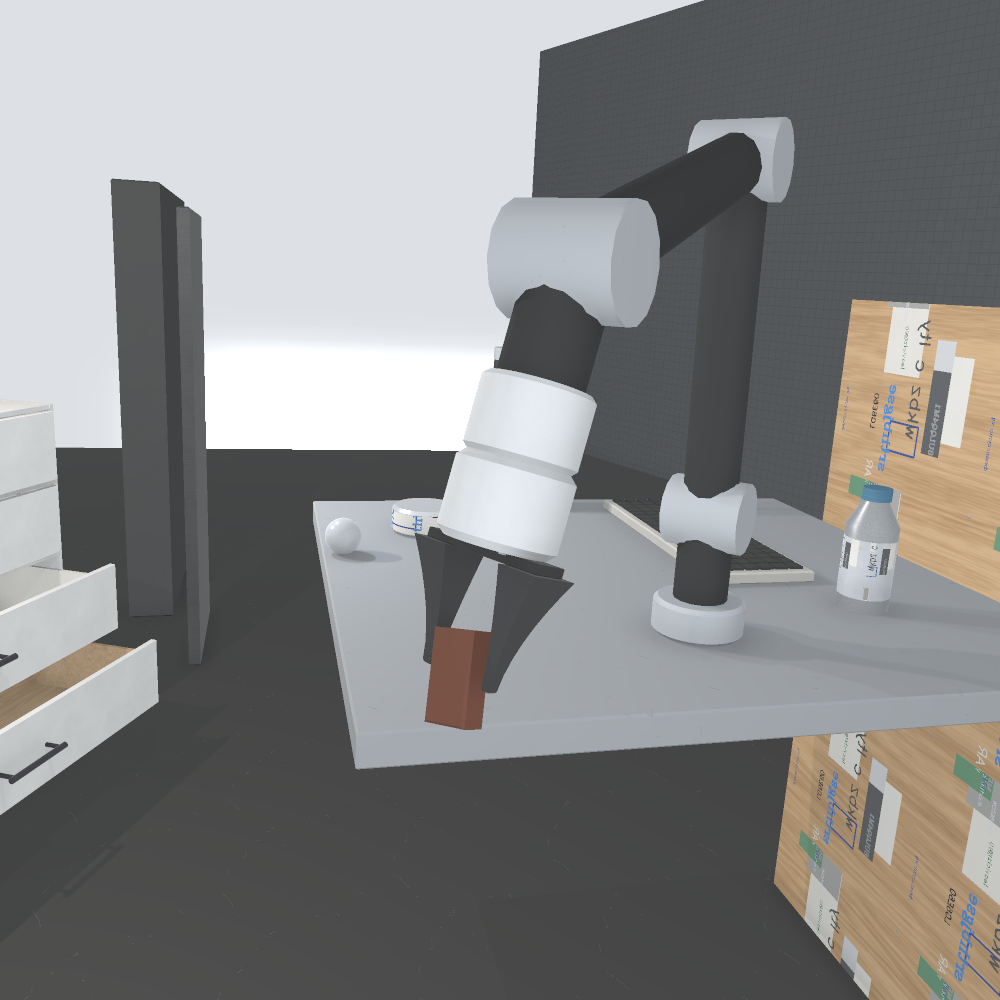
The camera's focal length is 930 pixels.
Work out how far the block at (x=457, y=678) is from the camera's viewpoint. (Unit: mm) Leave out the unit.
508

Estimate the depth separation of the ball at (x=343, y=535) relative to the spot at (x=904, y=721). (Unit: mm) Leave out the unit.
288

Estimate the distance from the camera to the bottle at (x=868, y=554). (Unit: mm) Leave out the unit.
973

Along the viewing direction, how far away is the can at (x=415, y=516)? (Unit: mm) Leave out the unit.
1173

